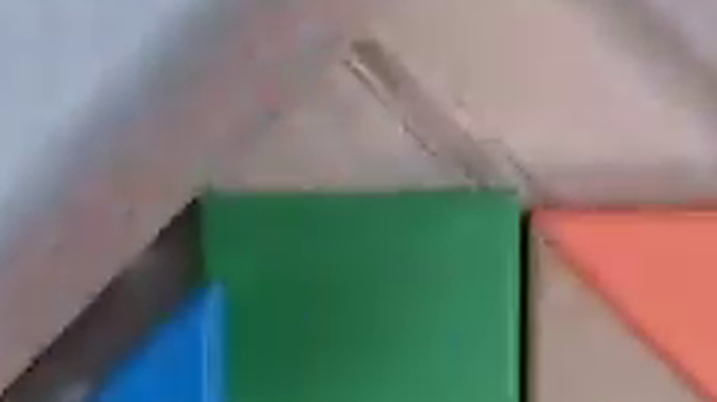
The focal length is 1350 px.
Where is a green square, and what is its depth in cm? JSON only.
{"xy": [373, 304], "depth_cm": 14.4}
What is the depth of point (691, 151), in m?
0.148
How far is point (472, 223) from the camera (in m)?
0.143
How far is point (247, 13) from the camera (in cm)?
14.4
